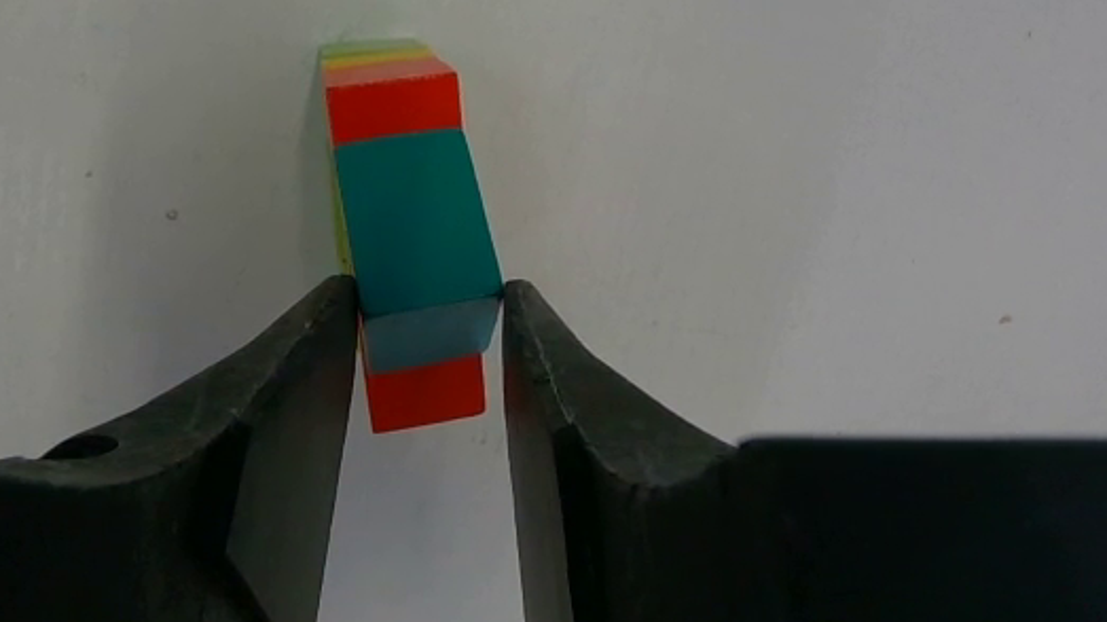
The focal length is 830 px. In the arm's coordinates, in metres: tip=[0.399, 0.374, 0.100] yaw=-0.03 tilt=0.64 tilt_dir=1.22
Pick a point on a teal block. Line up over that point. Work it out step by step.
Teal block: pixel (424, 250)
Spot straight below the gripper: (426, 297)
Error right in the image ≈ 0.000 m
Error up in the image ≈ 0.007 m
Image right, in the arm's axes = (cos(yaw), sin(yaw)) = (cos(-0.03), sin(-0.03)) = (1.000, -0.030)
Image up, in the arm's axes = (-sin(yaw), cos(yaw)) = (0.030, 1.000)
Move = error right × image right + error up × image up = 0.000 × (1.000, -0.030) + 0.007 × (0.030, 1.000) = (0.000, 0.007) m
Goal = tip + move = (0.399, 0.374) + (0.000, 0.007) = (0.399, 0.381) m
Length of the move = √(0.000² + 0.007²) = 0.007 m
Already lined up (within 0.02 m)? 0.007 < 0.02, so yes
